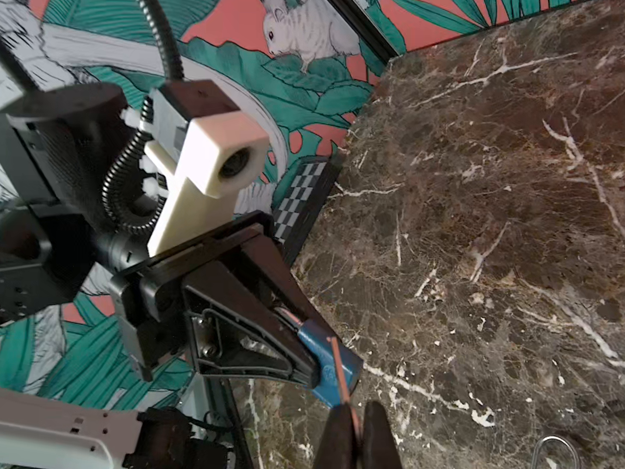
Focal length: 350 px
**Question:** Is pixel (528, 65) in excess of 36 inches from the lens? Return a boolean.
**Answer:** False

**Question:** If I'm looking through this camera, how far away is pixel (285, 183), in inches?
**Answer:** 31.6 inches.

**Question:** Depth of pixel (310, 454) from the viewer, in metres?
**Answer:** 0.425 metres.

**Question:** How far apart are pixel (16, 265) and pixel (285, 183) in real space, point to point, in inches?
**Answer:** 23.1 inches.

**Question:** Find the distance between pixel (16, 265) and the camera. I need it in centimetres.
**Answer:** 24.1 centimetres.

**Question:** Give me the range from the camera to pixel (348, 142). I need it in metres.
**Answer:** 0.740 metres.

